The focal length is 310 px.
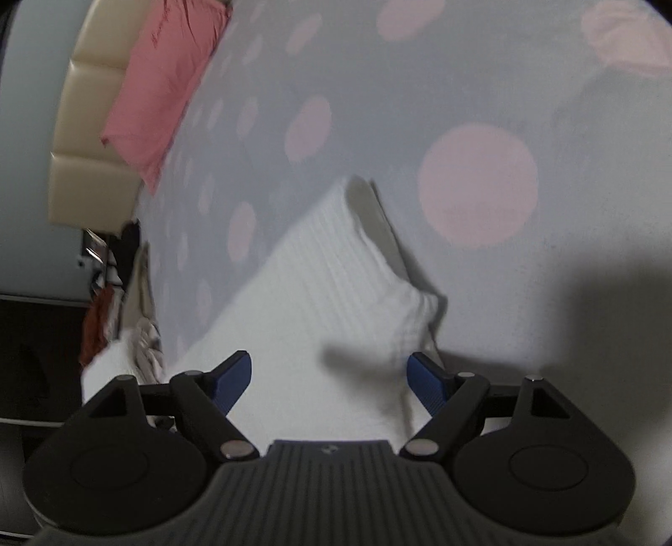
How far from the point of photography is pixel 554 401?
2.56 inches

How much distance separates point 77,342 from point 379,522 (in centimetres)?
231.6

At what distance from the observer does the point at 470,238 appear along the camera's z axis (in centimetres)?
18.1

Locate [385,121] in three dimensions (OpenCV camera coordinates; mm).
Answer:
(48, -132, 234)

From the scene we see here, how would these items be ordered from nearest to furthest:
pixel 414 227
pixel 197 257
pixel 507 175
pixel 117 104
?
1. pixel 507 175
2. pixel 414 227
3. pixel 197 257
4. pixel 117 104

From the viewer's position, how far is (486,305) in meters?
0.170

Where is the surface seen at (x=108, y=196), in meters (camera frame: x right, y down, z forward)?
(-1.115, -0.427, 1.272)

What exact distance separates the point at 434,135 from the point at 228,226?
0.322 meters

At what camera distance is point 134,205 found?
1.379 metres

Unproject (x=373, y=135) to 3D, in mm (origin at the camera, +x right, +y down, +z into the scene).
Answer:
(39, -122, 243)

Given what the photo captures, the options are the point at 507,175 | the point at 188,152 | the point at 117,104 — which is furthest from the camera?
the point at 117,104

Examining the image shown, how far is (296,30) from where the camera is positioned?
361 mm

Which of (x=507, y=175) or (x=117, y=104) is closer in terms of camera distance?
(x=507, y=175)

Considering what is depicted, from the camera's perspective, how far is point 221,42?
676 millimetres

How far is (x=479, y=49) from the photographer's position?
0.168m

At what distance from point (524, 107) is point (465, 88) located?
0.049 m

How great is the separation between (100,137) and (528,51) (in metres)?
1.410

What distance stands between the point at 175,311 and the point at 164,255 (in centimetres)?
19.7

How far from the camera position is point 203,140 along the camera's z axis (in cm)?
59.3

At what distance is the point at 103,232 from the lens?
1.419 m

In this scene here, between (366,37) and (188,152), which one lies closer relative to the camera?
(366,37)

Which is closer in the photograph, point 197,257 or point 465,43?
point 465,43

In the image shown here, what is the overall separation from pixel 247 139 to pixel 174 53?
71.2 centimetres
